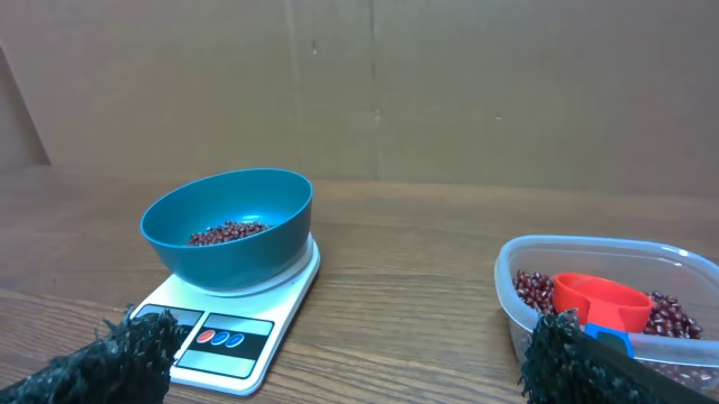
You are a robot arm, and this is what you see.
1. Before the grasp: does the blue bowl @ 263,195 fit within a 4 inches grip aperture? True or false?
false
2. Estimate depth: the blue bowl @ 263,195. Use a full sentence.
The camera is separated from the blue bowl @ 263,195 by 17.5 inches.
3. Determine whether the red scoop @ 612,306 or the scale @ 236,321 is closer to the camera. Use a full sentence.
Measured from the camera, the closer of the red scoop @ 612,306 and the scale @ 236,321 is the red scoop.
